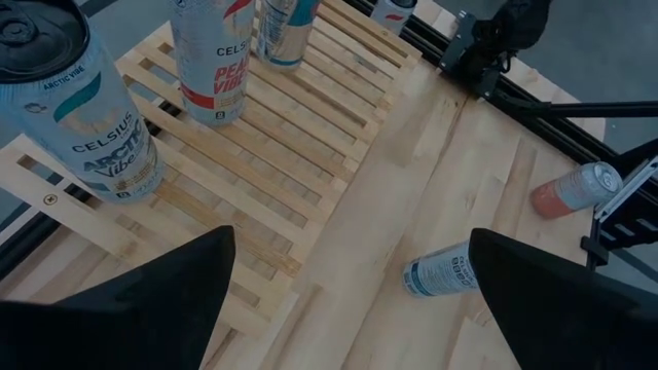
Gripper direction (vertical, image) to get closer to the silver can at (437, 275): down.
the depth move for the lid at (44, 27) to reach the silver can at (437, 275), relative to the camera, is farther
For the lid at (44, 27) to get to the silver can at (437, 275), it must be dragged across the image to the right.
Vertical direction of the lid at (44, 27) from the silver can at (437, 275) in the frame: up
